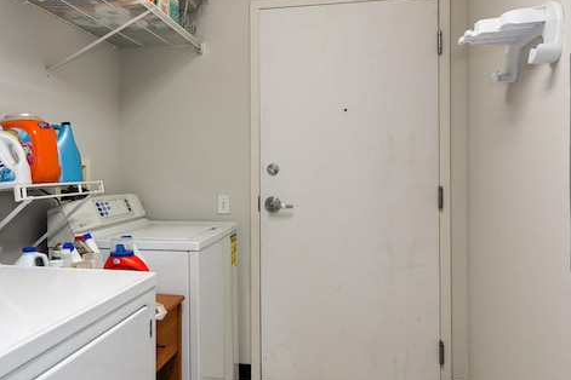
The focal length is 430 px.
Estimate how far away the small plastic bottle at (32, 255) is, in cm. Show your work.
Edge pixels: (14, 263), (49, 263)
True size ≈ 11.5 cm
Size in pixels = 49 - 14 = 35 px
Depth = focal length × true size / size in pixels = 430 × 11.5 / 35 = 141.3 cm
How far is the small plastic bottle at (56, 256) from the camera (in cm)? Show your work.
Edge pixels: (59, 243), (60, 266)
True size ≈ 8.1 cm
Size in pixels = √((60 - 59)² + (266 - 243)²) = 23 px
Depth = focal length × true size / size in pixels = 430 × 8.1 / 23 = 151.4 cm
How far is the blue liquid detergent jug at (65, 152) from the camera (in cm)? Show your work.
Edge pixels: (64, 121), (72, 182)
True size ≈ 24.2 cm
Size in pixels = √((72 - 64)² + (182 - 121)²) = 62 px
Depth = focal length × true size / size in pixels = 430 × 24.2 / 62 = 167.8 cm
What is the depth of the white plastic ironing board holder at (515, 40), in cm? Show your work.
Edge pixels: (458, 43), (563, 10)
True size ≈ 33.7 cm
Size in pixels = √((563 - 458)² + (43 - 10)²) = 110 px
Depth = focal length × true size / size in pixels = 430 × 33.7 / 110 = 131.7 cm
